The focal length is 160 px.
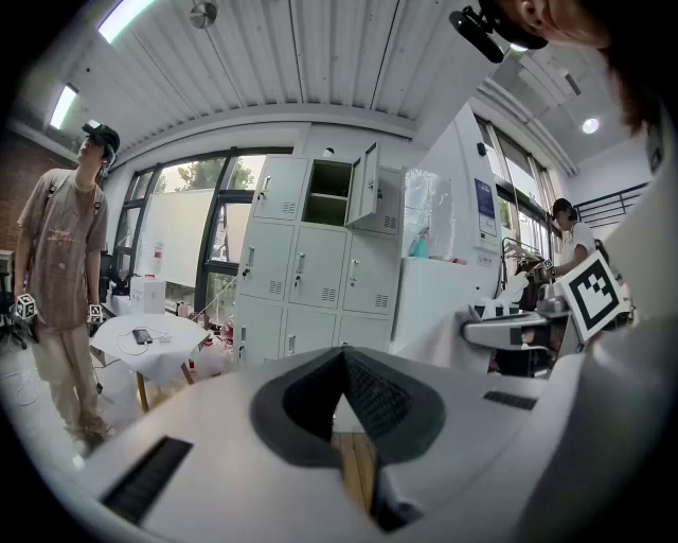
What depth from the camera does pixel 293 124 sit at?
1.39 metres

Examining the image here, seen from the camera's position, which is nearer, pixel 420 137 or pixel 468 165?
pixel 420 137

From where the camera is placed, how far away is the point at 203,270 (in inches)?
60.08

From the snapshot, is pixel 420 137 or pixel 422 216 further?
pixel 420 137

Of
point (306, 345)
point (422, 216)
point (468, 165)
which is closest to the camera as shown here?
point (306, 345)

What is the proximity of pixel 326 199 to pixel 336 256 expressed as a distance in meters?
0.38

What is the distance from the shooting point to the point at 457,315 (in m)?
0.18

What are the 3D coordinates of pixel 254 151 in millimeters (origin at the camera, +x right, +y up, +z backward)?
(-1108, 1564, -1646)

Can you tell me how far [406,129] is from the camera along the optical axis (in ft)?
4.39

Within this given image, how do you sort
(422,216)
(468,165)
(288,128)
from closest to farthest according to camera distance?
1. (422,216)
2. (288,128)
3. (468,165)

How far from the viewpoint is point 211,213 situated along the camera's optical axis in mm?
1536

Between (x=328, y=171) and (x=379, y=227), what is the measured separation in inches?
20.52

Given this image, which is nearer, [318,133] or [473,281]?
[473,281]

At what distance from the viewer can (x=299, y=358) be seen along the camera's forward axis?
9.0 cm

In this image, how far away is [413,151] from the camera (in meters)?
1.47

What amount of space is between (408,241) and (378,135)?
141.4 centimetres

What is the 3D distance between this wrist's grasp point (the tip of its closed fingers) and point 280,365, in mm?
51

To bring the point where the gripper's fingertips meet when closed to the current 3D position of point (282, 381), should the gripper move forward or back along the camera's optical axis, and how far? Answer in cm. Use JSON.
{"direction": "back", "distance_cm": 4.7}

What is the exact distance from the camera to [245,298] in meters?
0.83

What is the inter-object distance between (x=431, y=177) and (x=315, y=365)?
1426 millimetres

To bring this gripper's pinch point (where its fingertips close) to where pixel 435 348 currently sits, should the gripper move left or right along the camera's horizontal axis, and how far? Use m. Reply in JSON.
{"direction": "right", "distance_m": 0.124}

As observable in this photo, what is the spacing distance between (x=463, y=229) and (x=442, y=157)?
0.94m

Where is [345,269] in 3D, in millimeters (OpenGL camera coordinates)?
(33, 6, -868)

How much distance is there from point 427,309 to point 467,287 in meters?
0.33

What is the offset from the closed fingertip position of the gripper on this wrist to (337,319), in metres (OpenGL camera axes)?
(-0.021, -0.213, -0.739)

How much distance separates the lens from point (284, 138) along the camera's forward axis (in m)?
1.52

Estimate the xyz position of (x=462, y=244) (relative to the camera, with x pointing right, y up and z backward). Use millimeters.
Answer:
(1287, 279, -1426)
